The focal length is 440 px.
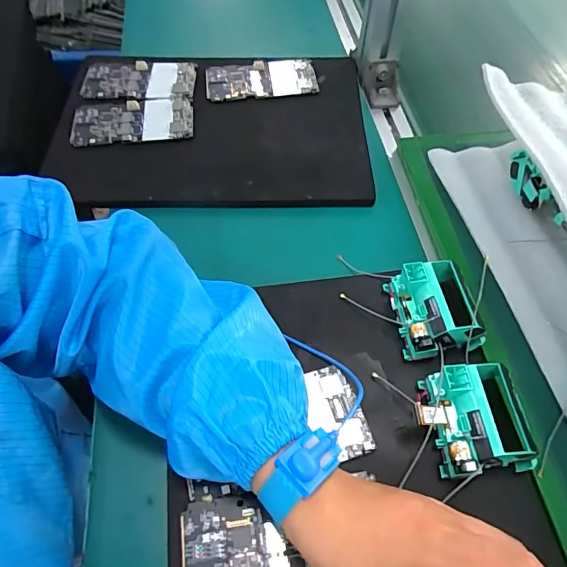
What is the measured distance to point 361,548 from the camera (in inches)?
8.84

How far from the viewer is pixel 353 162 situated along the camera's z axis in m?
0.463

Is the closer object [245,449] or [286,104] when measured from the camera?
[245,449]

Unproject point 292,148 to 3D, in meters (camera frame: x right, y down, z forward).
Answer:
(0.009, -0.148, 0.485)

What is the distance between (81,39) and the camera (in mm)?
765

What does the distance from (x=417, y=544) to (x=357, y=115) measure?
41.2 cm

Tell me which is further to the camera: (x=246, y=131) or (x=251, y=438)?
(x=246, y=131)

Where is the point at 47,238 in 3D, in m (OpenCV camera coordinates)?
(-0.152, -0.029, 0.287)

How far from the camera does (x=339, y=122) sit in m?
0.488

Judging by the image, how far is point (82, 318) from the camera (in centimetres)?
28.9

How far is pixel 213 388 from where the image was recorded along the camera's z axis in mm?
263

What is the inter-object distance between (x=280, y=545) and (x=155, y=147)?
0.390 metres

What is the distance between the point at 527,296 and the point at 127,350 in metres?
0.314

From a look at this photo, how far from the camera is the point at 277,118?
19.94 inches

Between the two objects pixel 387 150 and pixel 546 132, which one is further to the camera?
pixel 387 150

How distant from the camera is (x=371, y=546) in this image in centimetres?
22.4

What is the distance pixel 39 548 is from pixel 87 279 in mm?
157

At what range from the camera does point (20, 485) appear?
0.257 metres

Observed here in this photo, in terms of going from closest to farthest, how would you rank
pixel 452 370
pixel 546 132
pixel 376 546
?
pixel 376 546, pixel 452 370, pixel 546 132

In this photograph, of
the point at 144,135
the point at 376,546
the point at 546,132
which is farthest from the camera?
the point at 144,135

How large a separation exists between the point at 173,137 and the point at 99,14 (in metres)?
0.474

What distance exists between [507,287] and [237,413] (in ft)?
0.831

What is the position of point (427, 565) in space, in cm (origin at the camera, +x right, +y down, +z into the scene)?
(7.0, 13.8, 21.7)
